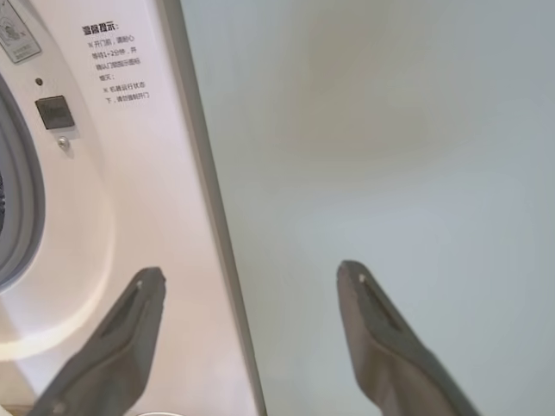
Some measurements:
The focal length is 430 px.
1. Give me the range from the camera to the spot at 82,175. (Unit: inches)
The camera is 12.6 inches from the spot at 82,175.
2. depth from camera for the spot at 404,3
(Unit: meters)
It's about 0.236 meters away.
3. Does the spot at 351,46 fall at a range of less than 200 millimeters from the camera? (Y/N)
N.
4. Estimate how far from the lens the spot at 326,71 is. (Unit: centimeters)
Roughly 25.5 centimeters from the viewpoint.
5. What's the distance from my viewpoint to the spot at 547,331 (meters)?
Looks like 0.361 meters.
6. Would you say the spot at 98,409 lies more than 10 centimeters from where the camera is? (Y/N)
N.
